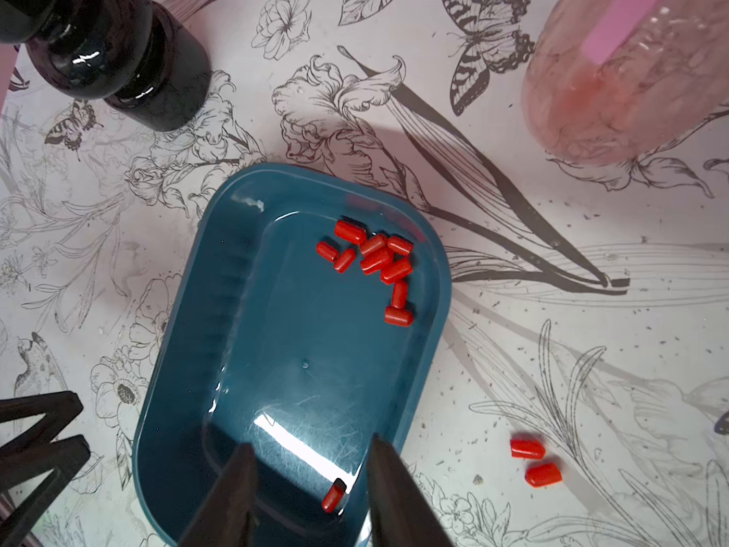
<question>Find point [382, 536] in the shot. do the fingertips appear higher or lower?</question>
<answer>higher</answer>
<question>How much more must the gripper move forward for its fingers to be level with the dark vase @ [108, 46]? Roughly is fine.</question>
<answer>22 cm</answer>
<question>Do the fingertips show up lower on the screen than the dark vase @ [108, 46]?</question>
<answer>yes</answer>
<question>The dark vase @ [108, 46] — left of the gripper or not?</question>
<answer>yes</answer>
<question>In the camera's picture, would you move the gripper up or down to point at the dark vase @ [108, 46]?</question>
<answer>up</answer>
